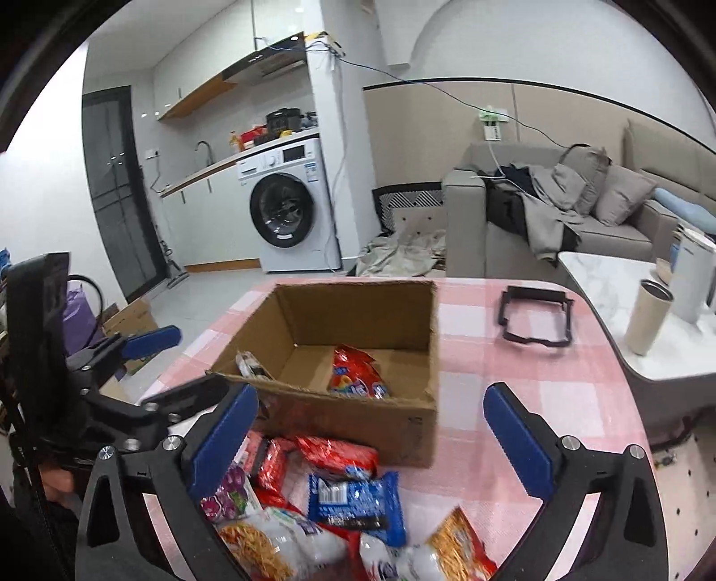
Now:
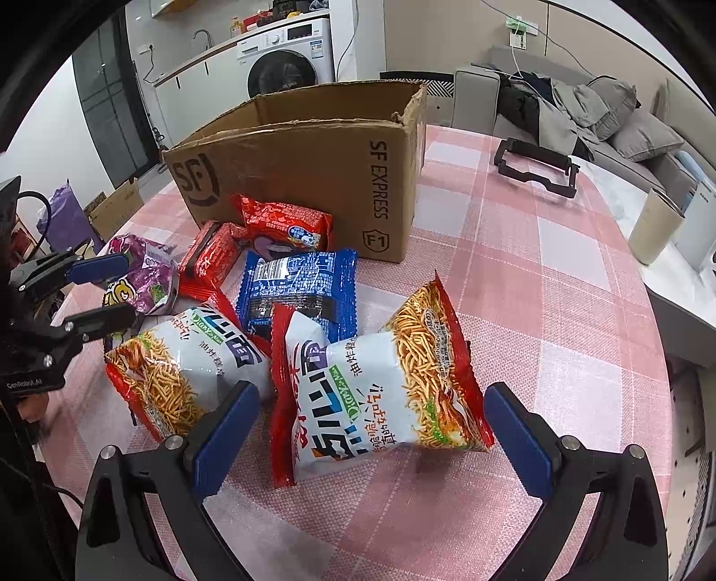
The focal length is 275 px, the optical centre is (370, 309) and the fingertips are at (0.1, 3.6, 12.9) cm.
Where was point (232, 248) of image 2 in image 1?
[285, 460]
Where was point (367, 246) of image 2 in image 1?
[402, 459]
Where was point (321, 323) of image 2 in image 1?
[382, 538]
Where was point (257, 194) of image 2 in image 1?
[308, 428]
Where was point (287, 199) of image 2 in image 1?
[335, 436]
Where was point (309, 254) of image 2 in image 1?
[363, 484]
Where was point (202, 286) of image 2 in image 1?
[270, 494]
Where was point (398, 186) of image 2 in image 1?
[430, 437]
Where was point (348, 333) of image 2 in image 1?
[399, 534]
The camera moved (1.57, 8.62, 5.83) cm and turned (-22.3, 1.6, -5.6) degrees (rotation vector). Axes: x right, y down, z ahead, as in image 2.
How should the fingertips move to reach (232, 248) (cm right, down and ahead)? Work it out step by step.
Match in image 1: (285, 460)
Lens distortion: too large to triangulate
Depth by eye ≈ 19.4 cm
Right of the camera ≈ -10.9 cm
Down from the camera ≈ -4.8 cm
Offset = (right, down, depth) − fingertips = (-10.9, -4.8, 19.4) − (0.1, 3.6, 12.9) = (-11.0, -8.4, 6.5) cm
Between the fingers? no
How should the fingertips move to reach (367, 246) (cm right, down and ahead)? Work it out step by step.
Match in image 1: (402, 459)
Lens distortion: too large to triangulate
Depth by eye ≈ 18.3 cm
Right of the camera = (x − centre x) × depth / focal length = (367 − 370) × 18.3 / 275 = -0.2 cm
Down from the camera = (y − centre y) × depth / focal length = (246 − 309) × 18.3 / 275 = -4.2 cm
Offset = (right, down, depth) − fingertips = (-0.2, -4.2, 18.3) − (0.1, 3.6, 12.9) = (-0.3, -7.8, 5.4) cm
Between the fingers? no
